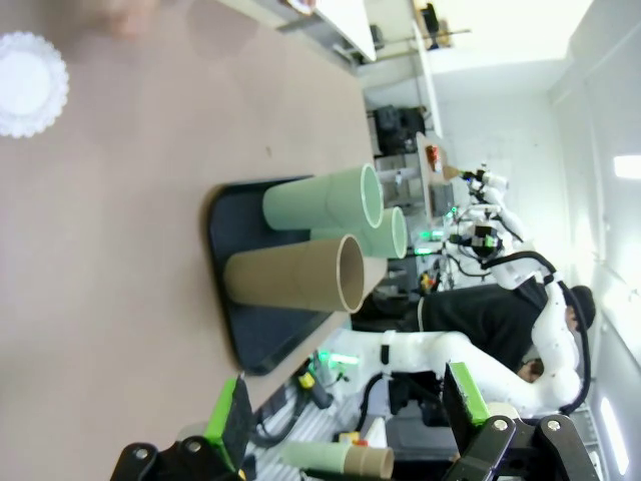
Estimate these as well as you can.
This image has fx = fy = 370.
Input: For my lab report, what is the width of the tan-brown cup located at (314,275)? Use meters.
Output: 0.071 m
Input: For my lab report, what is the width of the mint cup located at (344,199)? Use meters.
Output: 0.071 m
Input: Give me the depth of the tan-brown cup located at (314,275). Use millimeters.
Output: 377 mm
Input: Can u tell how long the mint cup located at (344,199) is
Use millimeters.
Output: 175 mm
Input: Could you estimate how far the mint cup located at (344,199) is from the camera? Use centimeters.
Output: 46.4 cm
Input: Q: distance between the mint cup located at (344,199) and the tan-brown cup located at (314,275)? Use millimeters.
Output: 129 mm
